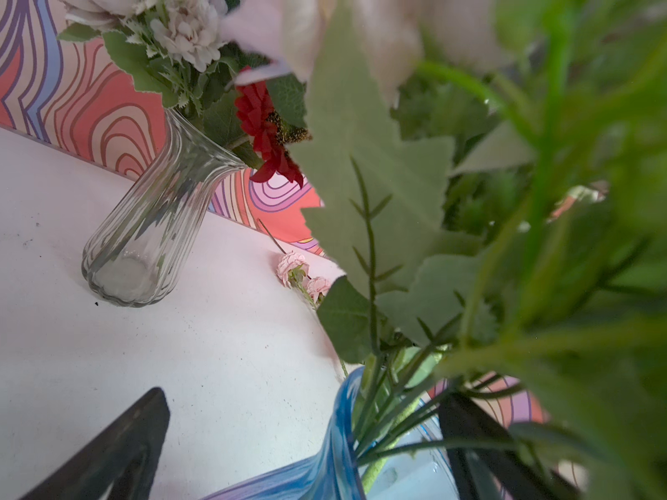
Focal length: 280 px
<question>How much distance separates the camera from the vase at (138,247), in centimeters? Round it.</question>
<answer>29</answer>
<question>does the tool need to go right to center on the vase at (138,247)</question>
<answer>no</answer>
